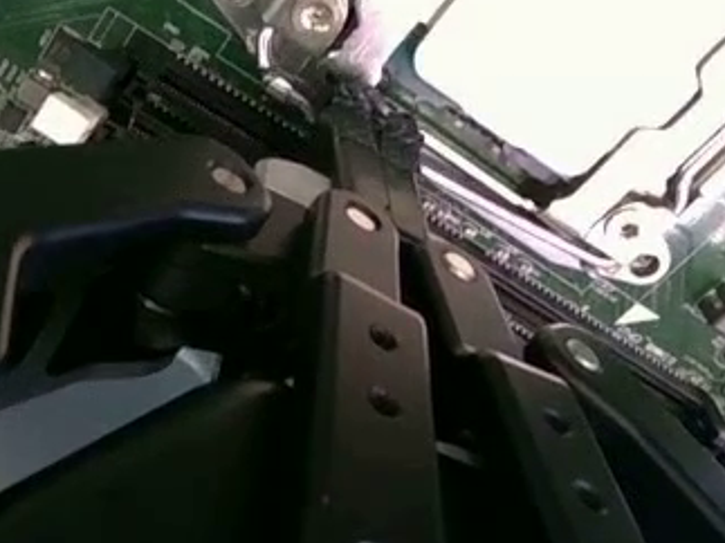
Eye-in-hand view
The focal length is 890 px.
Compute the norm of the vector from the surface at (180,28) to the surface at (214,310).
Approx. 0.060 m.
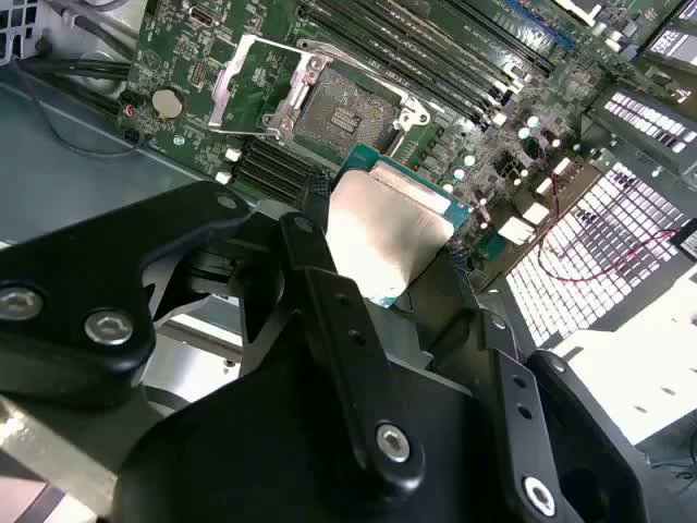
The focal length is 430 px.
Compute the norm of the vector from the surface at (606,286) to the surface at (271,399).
Approx. 0.242 m.
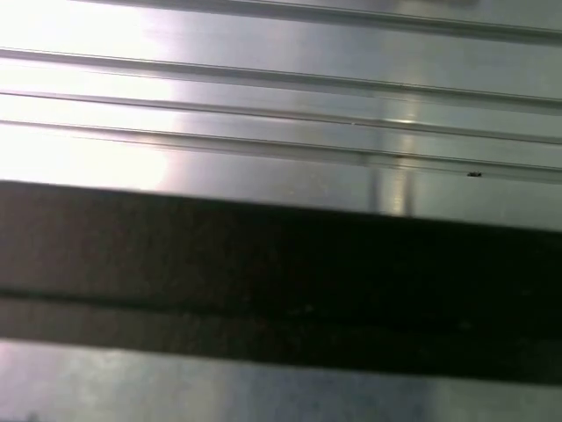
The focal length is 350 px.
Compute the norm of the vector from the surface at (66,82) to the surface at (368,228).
Approx. 0.199 m.
